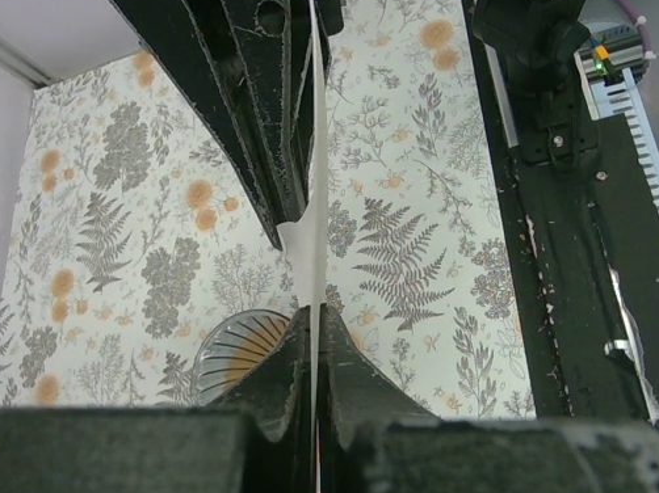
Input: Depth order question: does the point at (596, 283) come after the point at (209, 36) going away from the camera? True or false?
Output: true
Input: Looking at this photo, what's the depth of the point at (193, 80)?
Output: roughly 14.6 centimetres
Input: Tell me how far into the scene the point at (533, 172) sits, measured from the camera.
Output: roughly 52.4 centimetres
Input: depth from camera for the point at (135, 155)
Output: roughly 73.6 centimetres
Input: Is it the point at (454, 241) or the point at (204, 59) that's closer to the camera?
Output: the point at (204, 59)
